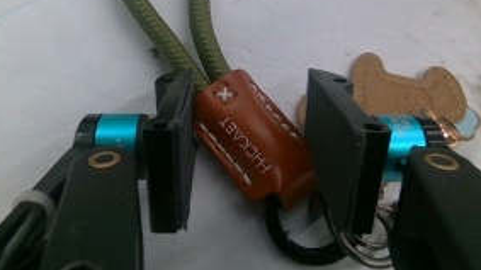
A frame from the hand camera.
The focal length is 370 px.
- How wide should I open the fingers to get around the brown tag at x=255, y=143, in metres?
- roughly 0.020 metres
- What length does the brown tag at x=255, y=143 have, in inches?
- It's 1.4 inches long.
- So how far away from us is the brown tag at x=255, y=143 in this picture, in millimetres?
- The camera is 92 millimetres from the brown tag at x=255, y=143.
